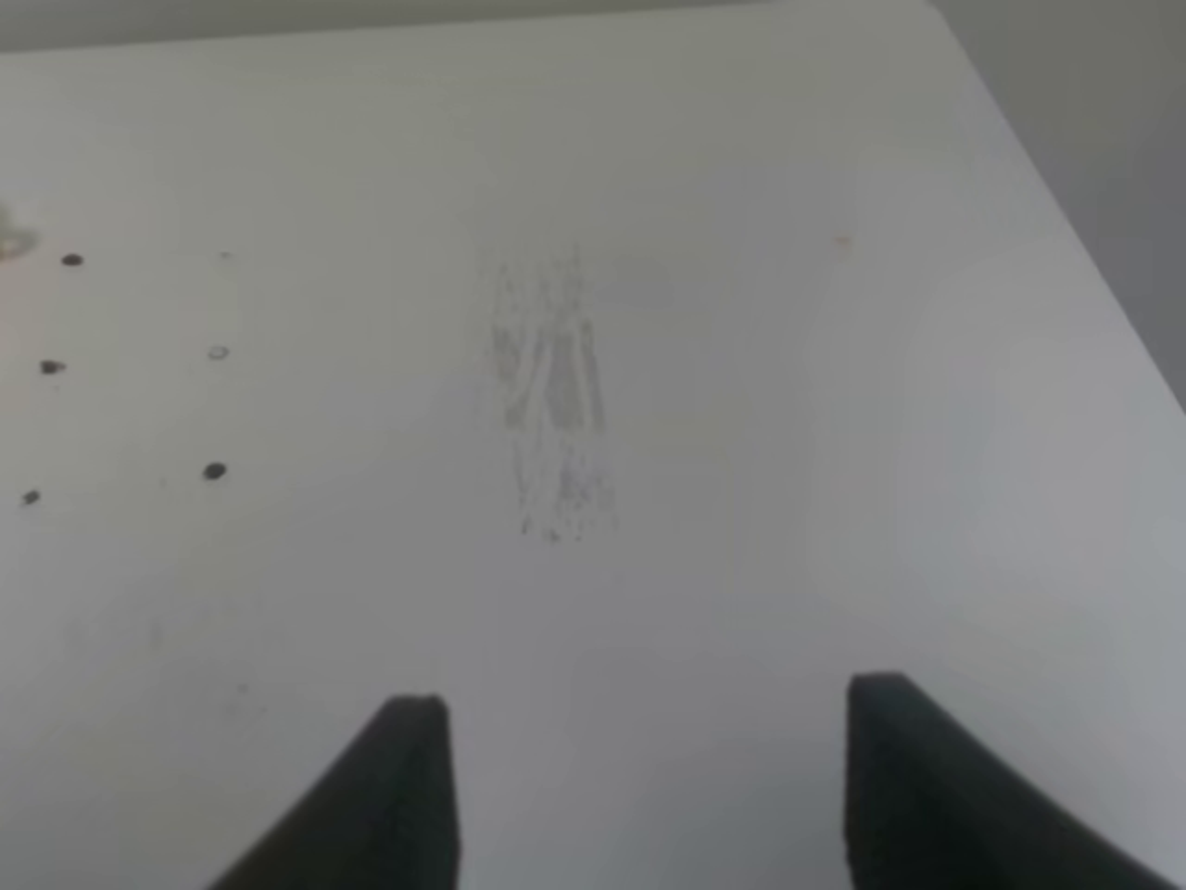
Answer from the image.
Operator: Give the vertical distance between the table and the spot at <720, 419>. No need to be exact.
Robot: Its height is 0 cm.
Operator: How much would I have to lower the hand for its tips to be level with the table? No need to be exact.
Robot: I'd estimate 24 cm.
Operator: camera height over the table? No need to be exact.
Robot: The camera is at 35 cm.
